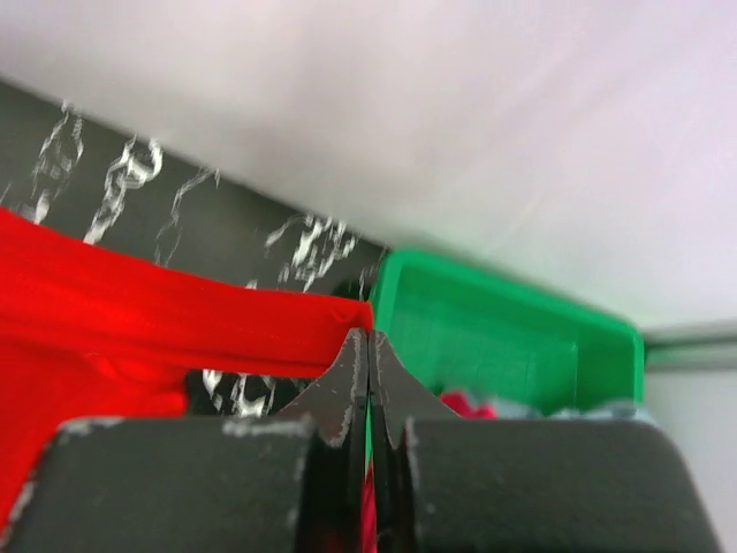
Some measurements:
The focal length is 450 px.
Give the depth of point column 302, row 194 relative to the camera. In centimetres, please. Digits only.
33.3
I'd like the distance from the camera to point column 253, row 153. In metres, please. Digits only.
0.298
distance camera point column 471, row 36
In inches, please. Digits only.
7.0
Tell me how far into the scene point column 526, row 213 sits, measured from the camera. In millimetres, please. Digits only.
281
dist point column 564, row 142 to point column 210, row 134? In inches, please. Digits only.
8.4
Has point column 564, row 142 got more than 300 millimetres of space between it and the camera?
no
